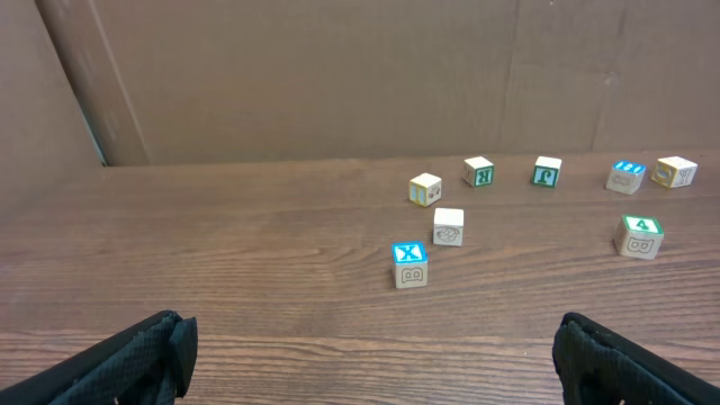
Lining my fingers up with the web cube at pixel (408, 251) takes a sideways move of 45mm to the right.
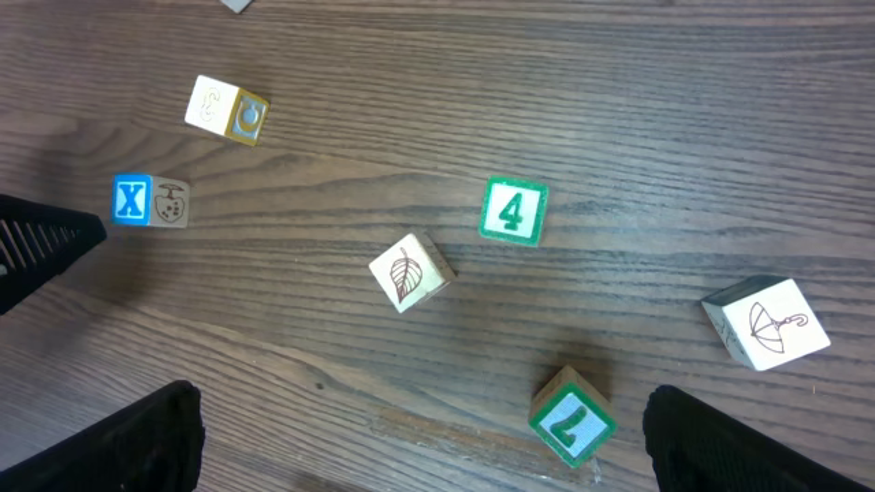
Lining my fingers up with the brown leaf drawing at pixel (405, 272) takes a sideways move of 15mm to the left.
